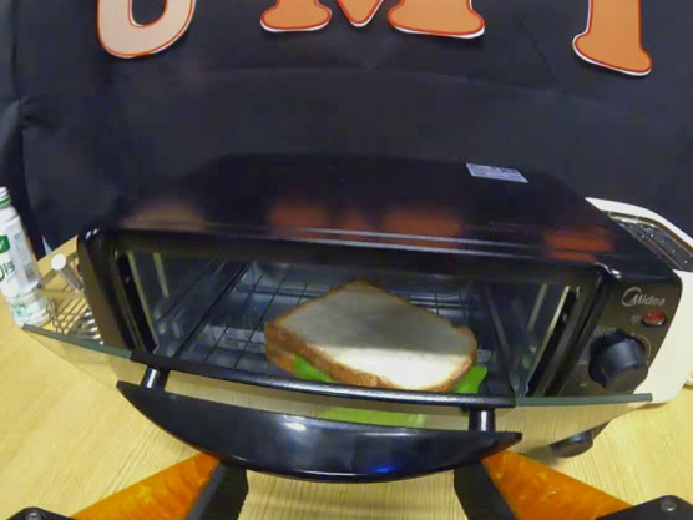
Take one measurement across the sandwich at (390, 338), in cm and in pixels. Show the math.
Actual size ~ 11.5 cm
Opposite edges: (275, 318), (475, 354)
Size in pixels = sqrt((475 - 275)**2 + (354 - 318)**2) = 203 px
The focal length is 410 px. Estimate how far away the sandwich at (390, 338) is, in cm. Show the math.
Distance = focal length * actual size / size in pixels = 410 * 11.5 / 203 = 23.2 cm
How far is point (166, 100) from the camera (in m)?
0.59
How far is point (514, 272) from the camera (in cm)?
16.1
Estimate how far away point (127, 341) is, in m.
0.21
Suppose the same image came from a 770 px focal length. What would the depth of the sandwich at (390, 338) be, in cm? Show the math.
Distance = focal length * actual size / size in pixels = 770 * 11.5 / 203 = 43.6 cm
